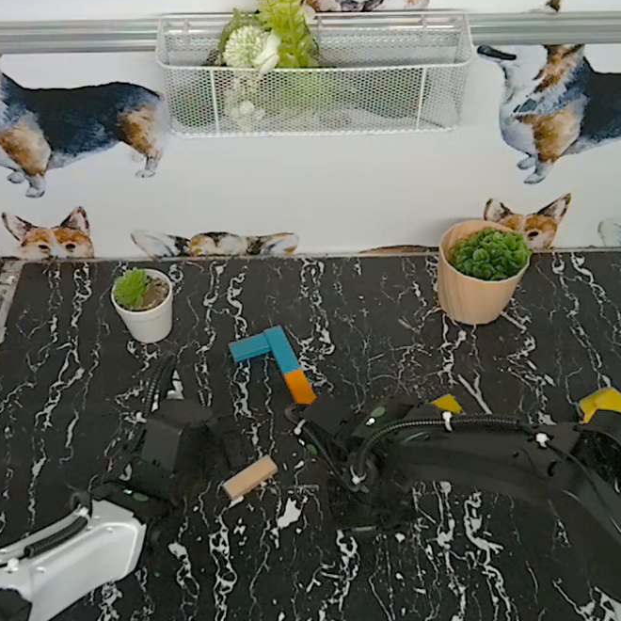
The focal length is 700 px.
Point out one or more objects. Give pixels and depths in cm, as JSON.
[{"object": "white small plant pot", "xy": [144, 298], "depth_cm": 106.9}, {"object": "small green plant", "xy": [131, 292], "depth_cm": 106.0}]
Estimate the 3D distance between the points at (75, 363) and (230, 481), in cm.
33.3
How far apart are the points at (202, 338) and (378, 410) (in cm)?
49.0
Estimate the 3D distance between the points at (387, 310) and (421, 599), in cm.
47.7
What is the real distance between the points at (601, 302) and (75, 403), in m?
0.86
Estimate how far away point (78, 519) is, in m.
0.58
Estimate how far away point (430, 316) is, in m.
1.16
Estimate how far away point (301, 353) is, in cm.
111.0
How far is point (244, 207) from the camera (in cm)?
121.2
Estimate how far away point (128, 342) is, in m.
1.12
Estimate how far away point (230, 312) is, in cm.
116.9
